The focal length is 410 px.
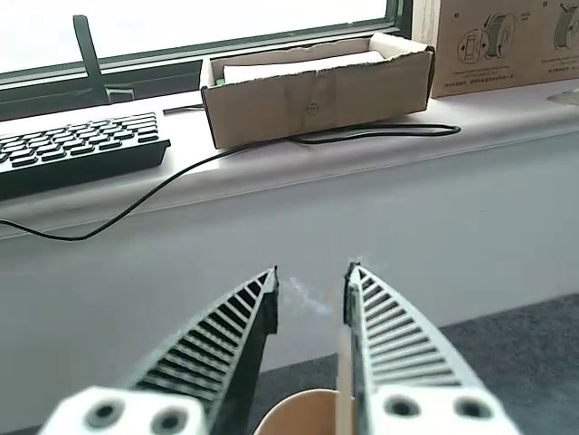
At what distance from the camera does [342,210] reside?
0.38m

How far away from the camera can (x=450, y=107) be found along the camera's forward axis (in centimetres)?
38.3

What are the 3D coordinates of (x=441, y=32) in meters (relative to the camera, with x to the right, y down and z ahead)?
(0.138, -0.167, 0.373)

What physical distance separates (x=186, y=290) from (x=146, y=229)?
3.03 inches

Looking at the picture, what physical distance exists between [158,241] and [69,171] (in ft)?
0.30

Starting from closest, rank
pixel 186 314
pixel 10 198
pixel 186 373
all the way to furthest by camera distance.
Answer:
1. pixel 186 373
2. pixel 10 198
3. pixel 186 314

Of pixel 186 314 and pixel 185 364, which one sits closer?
pixel 185 364

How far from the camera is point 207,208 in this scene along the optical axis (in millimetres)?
346

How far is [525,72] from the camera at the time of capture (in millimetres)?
400

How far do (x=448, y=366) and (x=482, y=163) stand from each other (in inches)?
13.69

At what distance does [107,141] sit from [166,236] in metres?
0.09

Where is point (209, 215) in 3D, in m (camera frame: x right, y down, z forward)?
(-0.069, -0.001, 0.351)

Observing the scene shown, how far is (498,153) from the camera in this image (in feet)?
1.26

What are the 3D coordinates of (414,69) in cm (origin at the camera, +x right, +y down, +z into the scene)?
(9.9, -11.7, 32.6)

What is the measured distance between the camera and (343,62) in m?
0.40

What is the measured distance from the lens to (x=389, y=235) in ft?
1.34

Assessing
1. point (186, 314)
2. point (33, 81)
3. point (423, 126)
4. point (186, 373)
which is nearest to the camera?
point (186, 373)

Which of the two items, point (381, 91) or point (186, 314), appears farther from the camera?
point (186, 314)

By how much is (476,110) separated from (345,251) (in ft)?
0.58

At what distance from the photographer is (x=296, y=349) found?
46.1cm

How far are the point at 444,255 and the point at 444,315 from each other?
9.3 centimetres

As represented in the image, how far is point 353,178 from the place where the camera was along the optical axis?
362 mm

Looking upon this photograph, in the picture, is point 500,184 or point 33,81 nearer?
point 500,184
